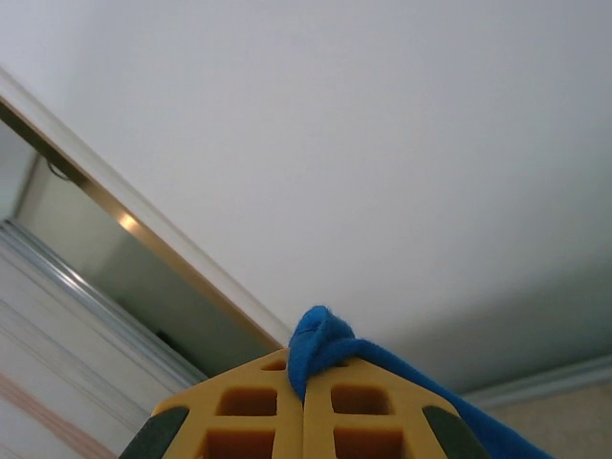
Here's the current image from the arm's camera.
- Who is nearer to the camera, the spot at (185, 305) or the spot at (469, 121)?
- The spot at (469, 121) is nearer.
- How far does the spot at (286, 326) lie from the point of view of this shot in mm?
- That's 910 millimeters.
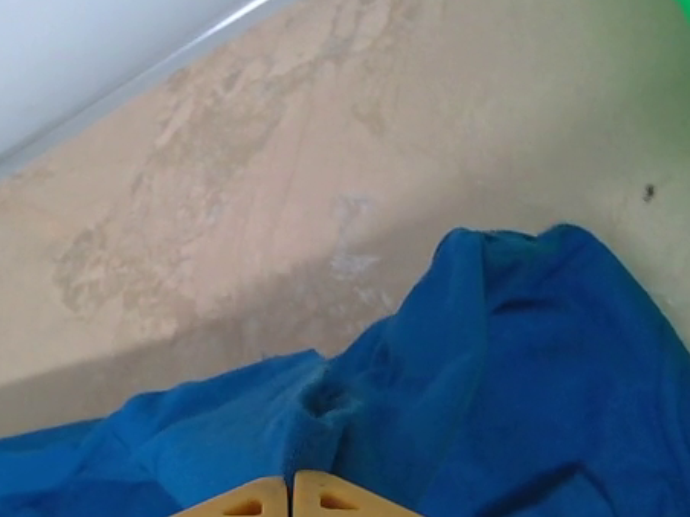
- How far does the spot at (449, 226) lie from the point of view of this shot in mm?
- That's 348 millimeters.
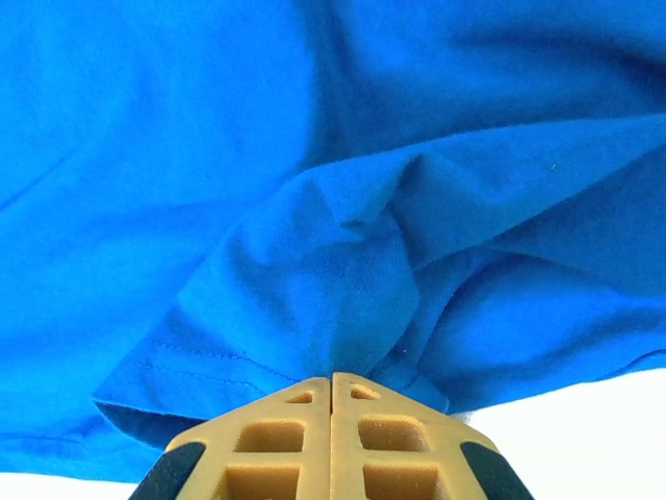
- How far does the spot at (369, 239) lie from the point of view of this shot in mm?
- That's 106 millimeters.
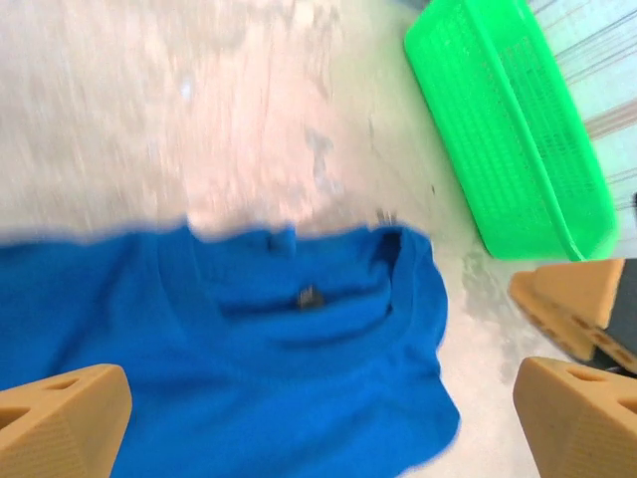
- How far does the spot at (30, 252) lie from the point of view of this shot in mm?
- That's 155 millimeters.
